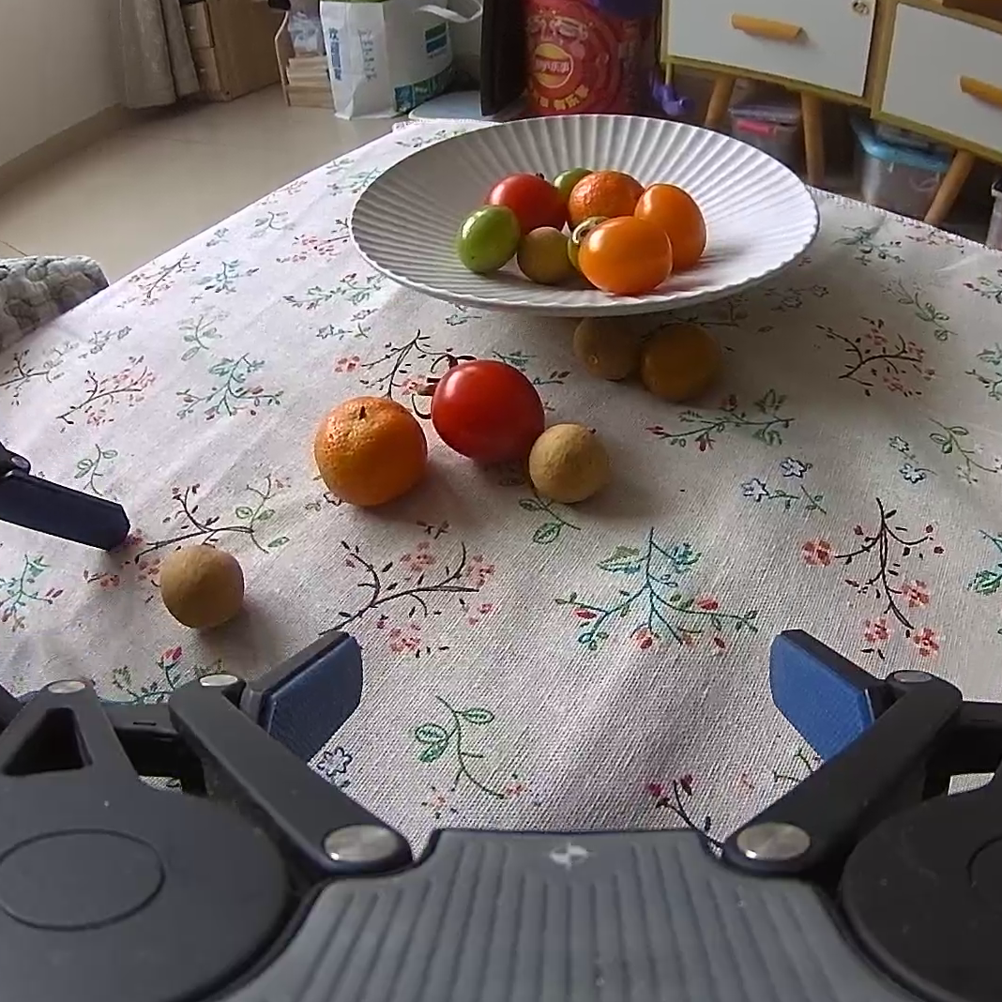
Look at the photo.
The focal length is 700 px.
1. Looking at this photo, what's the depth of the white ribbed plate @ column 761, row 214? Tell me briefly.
Roughly 29.6 cm from the viewpoint.
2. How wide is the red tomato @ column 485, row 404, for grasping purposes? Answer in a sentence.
It's about 3.6 cm across.
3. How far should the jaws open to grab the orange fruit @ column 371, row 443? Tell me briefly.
3.5 cm or so.
